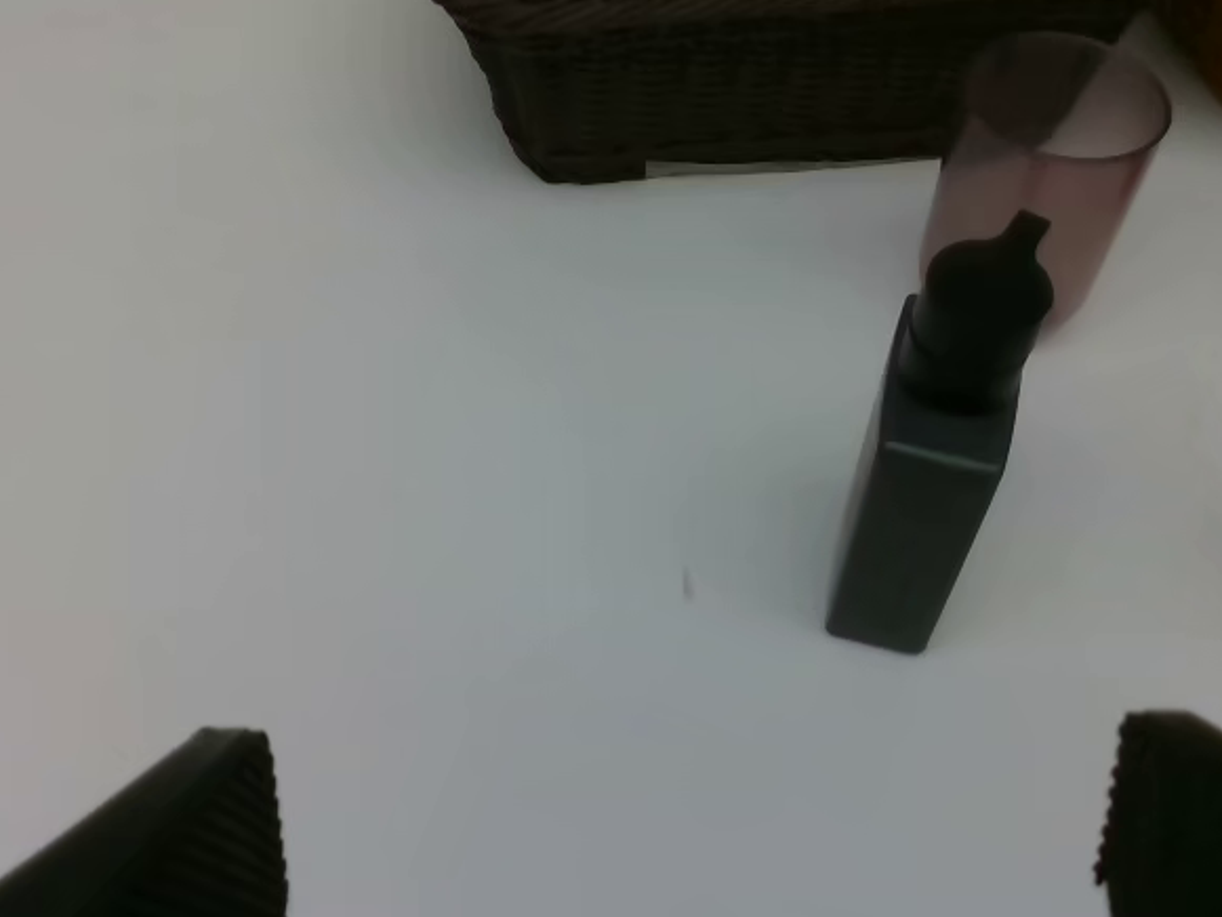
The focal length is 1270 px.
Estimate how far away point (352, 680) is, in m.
0.395
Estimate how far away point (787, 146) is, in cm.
52.7
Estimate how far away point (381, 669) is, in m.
0.398
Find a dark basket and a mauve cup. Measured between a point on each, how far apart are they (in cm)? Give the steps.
Dark basket: pixel (632, 53), depth ~ 46.9 cm
Mauve cup: pixel (1065, 125), depth ~ 46.4 cm
Offset across the image ~ 15.9 cm
Depth offset = 46.9 - 46.4 = 0.5 cm
Distance = sqrt(offset across the image**2 + depth offset**2) = sqrt(15.9**2 + 0.5**2) = 15.9 cm
